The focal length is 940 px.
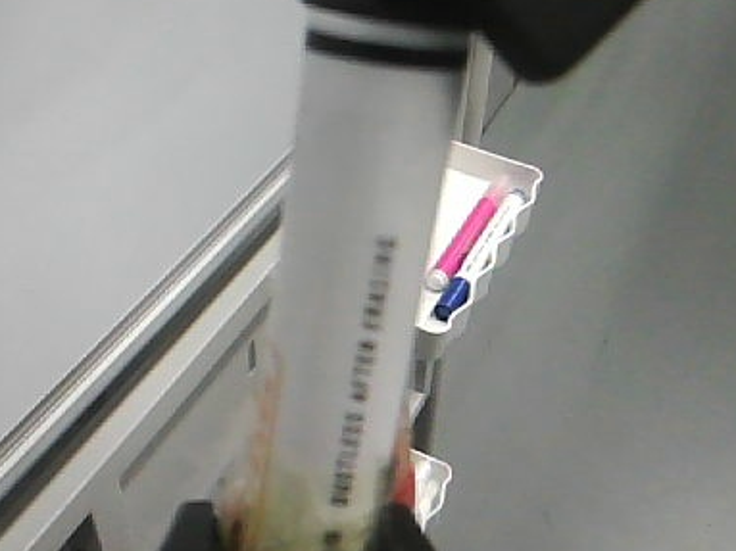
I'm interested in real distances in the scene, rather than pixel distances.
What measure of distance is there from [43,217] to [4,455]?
8.9 cm

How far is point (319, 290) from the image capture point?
0.08 meters

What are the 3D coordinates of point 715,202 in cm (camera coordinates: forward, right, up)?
(193.3, 67.9, 14.2)

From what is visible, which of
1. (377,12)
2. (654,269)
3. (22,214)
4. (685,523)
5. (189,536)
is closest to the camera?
(377,12)

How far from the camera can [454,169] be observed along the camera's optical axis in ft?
2.42

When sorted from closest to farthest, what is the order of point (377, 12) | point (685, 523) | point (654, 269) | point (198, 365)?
point (377, 12)
point (198, 365)
point (685, 523)
point (654, 269)

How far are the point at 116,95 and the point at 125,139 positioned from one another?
2.0cm

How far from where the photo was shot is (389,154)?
78 mm

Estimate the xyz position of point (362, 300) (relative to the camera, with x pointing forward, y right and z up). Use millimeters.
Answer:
(83, -1, -2)

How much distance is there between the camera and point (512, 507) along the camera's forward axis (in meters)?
1.36

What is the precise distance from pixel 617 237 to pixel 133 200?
1.58 metres

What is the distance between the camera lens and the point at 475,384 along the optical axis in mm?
1533

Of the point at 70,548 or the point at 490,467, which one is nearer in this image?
the point at 70,548

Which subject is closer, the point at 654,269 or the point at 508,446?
the point at 508,446

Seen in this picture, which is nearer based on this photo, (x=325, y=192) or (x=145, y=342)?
(x=325, y=192)

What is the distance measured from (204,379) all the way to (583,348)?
1213 millimetres

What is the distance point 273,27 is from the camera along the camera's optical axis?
429 mm

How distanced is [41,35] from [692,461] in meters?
1.34

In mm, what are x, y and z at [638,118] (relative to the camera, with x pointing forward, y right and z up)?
(2173, 597, 348)

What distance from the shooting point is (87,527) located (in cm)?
39.9

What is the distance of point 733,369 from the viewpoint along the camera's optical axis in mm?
1589

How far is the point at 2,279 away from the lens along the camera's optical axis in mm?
300

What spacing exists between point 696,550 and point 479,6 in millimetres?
1381
